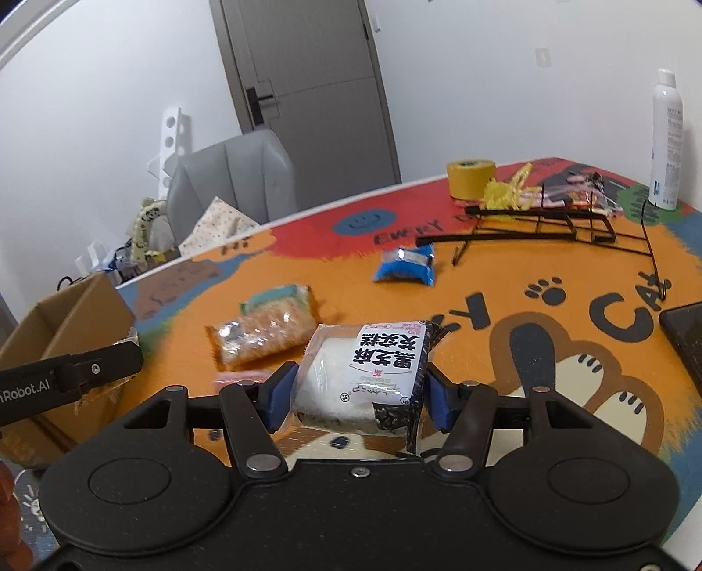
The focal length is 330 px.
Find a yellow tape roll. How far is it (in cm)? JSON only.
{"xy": [469, 177], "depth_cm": 45.7}
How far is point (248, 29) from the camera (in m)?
1.349
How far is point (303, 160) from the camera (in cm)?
185.3
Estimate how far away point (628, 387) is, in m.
0.165
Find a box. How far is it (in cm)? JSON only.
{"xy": [86, 316], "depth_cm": 23.8}
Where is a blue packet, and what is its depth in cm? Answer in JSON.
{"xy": [400, 262], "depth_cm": 31.5}
